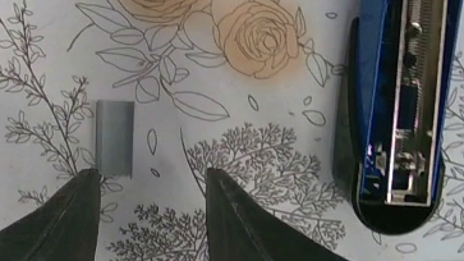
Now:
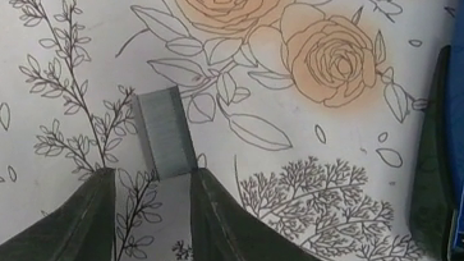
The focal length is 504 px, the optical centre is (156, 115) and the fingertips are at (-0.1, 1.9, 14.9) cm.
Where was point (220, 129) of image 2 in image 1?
[165, 107]
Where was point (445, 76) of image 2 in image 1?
[355, 44]
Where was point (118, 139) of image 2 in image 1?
[78, 123]
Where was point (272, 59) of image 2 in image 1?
[206, 40]
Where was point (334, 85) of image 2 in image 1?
[262, 59]
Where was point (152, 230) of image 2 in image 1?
[116, 198]
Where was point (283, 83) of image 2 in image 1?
[217, 61]
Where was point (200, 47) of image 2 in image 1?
[141, 36]
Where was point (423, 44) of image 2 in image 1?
[338, 15]
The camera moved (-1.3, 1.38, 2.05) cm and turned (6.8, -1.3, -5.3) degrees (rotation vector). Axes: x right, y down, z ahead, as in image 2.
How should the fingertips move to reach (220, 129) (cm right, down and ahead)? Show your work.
In image 1: (165, 107)
Lens distortion: small
With the camera's turn undone = (165, 107) rotated by (-6.8, 1.3, 5.3) degrees = (174, 168)
Disparity in x = 174 - 220 = -46 px
Pixels from centre = 174 - 156 = 18 px
Depth = (focal length * move right - pixels from centre * move ahead) / disparity = (504 * (-1.3) - 18 * 2.05) / (-46) = (-655.2 - 36.9) / (-46) = -692.1 / (-46) = 15.0 cm
Right of the camera = (x - centre x) * depth / focal length = (220 - 156) * 15.0 / 504 = 1.9 cm
Down from the camera = (y - centre y) * depth / focal length = (129 - 115) * 15.0 / 504 = 0.4 cm
From the fingertips = (right, down, depth) - fingertips = (1.9, 0.4, 15.0) - (-0.1, 1.9, 14.9) = (2.0, -1.5, 0.1) cm
Between the fingers? maybe
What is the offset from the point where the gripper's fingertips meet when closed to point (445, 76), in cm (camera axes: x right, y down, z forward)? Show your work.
In image 1: (355, 44)
Lens distortion: small
With the camera's turn undone = (355, 44) rotated by (-6.8, 1.3, 5.3) degrees = (370, 123)
Disparity in x = 370 - 445 = -75 px
Pixels from centre = 370 - 156 = 214 px
Depth = (focal length * move right - pixels from centre * move ahead) / disparity = (504 * (-1.3) - 214 * 2.05) / (-75) = (-655.2 - 438.7) / (-75) = -1093.9 / (-75) = 14.6 cm
Right of the camera = (x - centre x) * depth / focal length = (445 - 156) * 14.6 / 504 = 8.4 cm
Down from the camera = (y - centre y) * depth / focal length = (76 - 115) * 14.6 / 504 = -1.1 cm
From the fingertips = (right, down, depth) - fingertips = (8.4, -1.1, 14.6) - (-0.1, 1.9, 14.9) = (8.5, -3.0, -0.3) cm
Between the fingers? no
